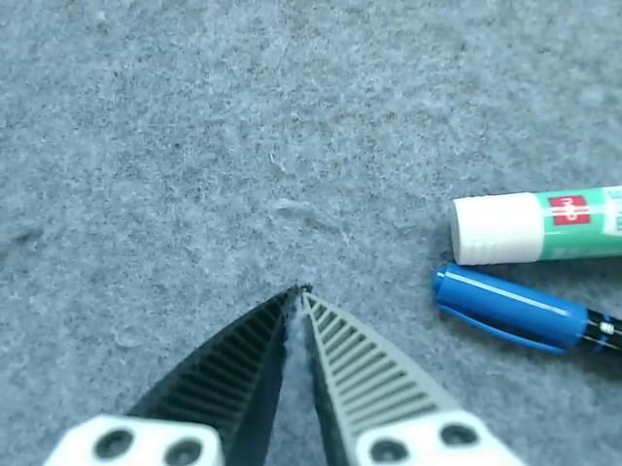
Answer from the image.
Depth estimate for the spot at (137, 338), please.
6.1 in.
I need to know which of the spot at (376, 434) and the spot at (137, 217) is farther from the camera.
The spot at (137, 217).
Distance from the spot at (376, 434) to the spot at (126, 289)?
4.6 in.
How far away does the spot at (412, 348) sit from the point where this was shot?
5.4 in.
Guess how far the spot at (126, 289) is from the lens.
6.3 in.
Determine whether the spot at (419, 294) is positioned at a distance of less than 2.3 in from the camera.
No.
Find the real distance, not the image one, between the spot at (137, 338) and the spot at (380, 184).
3.9 in.
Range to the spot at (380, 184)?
5.8 in.
